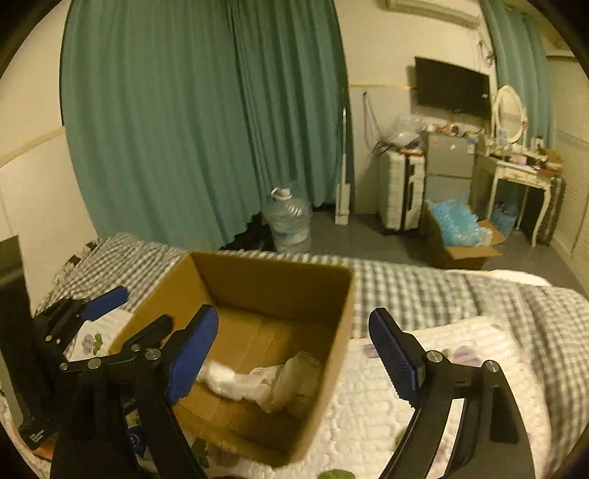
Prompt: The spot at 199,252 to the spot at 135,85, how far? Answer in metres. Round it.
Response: about 1.1 m

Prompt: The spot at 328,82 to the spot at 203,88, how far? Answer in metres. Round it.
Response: about 1.0 m

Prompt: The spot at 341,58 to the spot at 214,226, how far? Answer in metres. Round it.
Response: about 1.7 m

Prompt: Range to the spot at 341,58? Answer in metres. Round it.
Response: about 1.3 m

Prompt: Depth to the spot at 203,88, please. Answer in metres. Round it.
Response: about 1.2 m

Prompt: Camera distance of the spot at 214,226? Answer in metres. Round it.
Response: about 1.5 m

